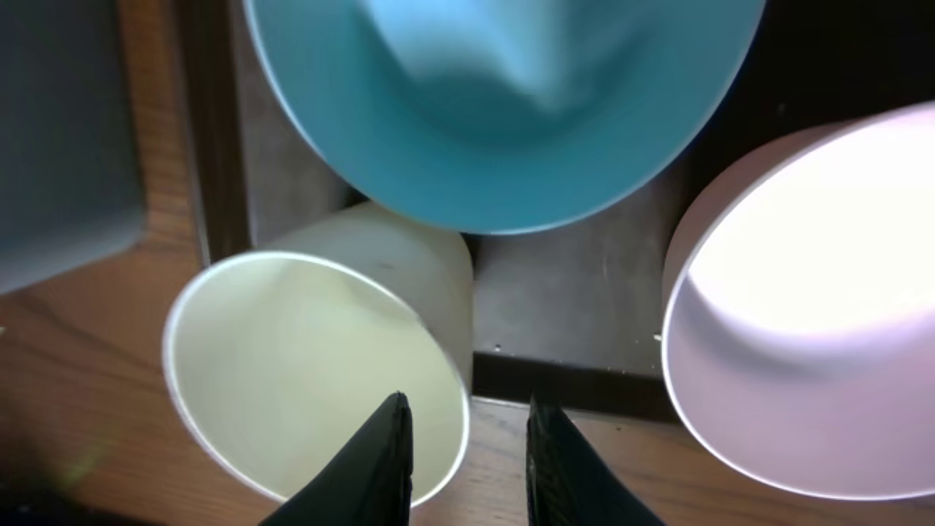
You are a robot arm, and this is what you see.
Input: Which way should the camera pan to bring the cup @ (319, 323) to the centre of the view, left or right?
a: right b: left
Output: b
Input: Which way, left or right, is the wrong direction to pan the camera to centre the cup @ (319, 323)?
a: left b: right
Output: b
